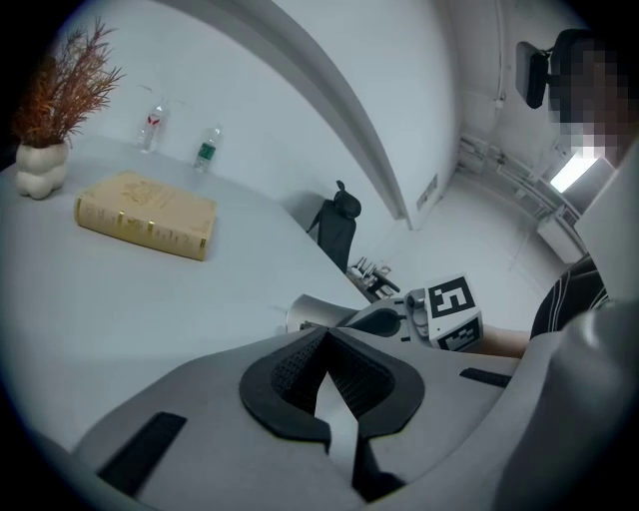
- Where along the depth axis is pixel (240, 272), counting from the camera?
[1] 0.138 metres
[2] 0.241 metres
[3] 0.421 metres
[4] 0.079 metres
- [2]
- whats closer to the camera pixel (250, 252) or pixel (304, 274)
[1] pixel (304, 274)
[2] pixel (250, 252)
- [2]
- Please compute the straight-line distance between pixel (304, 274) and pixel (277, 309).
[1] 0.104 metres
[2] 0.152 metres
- [2]
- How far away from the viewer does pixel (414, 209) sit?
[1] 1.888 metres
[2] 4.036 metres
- [1]
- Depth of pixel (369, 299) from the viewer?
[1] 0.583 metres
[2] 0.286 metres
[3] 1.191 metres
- [1]
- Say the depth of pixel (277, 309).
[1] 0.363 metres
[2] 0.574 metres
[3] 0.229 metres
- [3]
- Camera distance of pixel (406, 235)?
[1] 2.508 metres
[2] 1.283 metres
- [1]
